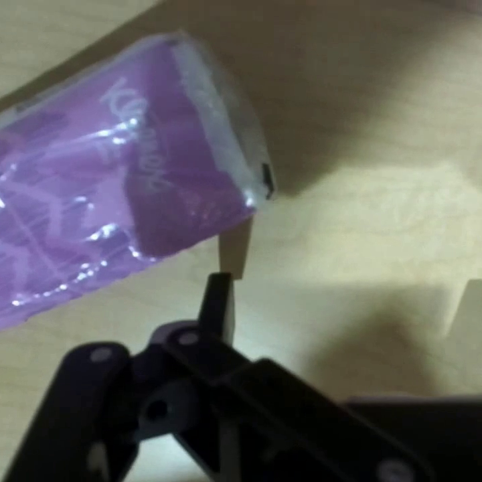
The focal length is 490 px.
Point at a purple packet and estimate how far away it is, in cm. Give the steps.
Position in the image: (66, 194)
Opposite edges: (23, 101), (115, 280)
Size in the image = √((115 − 23)² + (280 − 101)²) = 201 px
Actual size ≈ 5.9 cm
Depth = focal length × actual size ÷ size in the image = 490 × 5.9 ÷ 201 = 14.4 cm
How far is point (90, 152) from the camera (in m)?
0.138
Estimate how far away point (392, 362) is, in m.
0.183
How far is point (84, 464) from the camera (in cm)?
7.9
